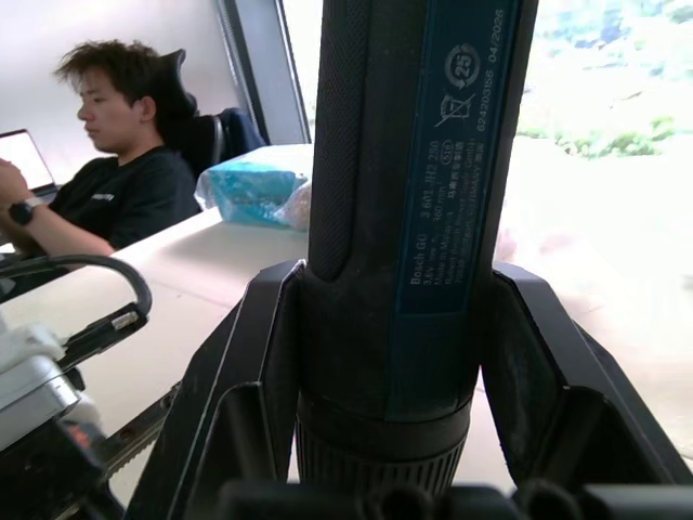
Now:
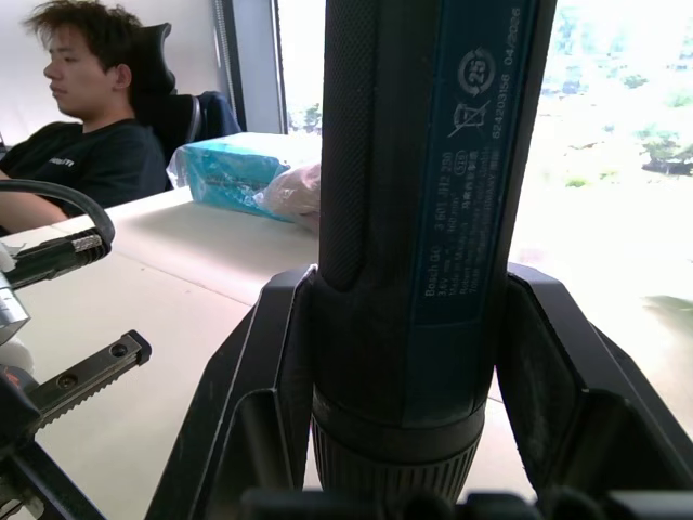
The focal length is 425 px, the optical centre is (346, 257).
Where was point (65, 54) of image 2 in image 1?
[94, 96]
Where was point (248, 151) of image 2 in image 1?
[267, 167]
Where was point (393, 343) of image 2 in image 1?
moved
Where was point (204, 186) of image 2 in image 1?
[230, 206]
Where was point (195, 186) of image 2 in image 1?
[222, 207]
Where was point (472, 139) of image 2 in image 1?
on the gripper
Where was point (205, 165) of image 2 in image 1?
[228, 186]
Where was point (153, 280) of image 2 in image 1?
[189, 305]
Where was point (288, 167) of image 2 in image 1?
[305, 179]
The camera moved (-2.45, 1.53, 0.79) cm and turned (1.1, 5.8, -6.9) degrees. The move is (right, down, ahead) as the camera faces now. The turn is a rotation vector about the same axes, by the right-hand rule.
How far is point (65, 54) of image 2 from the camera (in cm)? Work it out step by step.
Match in image 1: (94, 96)
Lens distortion: small
Corrected for the turn = (94, 96) rotated by (-1.1, -5.8, 6.9) degrees = (57, 62)
Disparity in x = 57 - 65 = -8 px, too small to triangulate
Depth by eye ~ 105.7 cm
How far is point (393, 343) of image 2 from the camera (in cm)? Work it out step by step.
Match in image 1: it moved, so can't triangulate
Depth by eye ~ 7.2 cm
